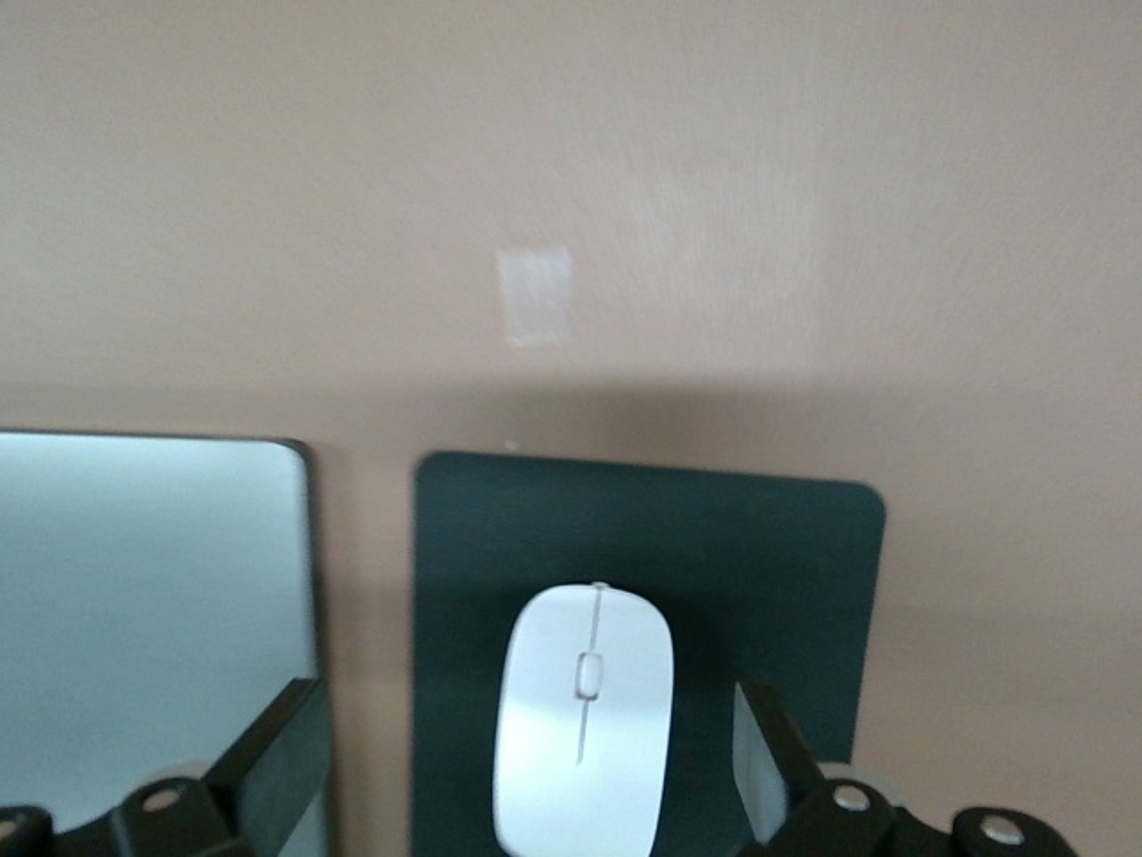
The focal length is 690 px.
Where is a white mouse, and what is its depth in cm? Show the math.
Position in the image: (589, 670)
Endpoints: (498, 715), (668, 729)
Size in pixels = √((668 − 498)² + (729 − 715)²) = 171 px
Actual size ≈ 6.1 cm
Depth = focal length × actual size / size in pixels = 690 × 6.1 / 171 = 24.6 cm
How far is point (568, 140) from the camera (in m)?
0.224
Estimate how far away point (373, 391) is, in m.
0.245
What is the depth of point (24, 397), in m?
0.259
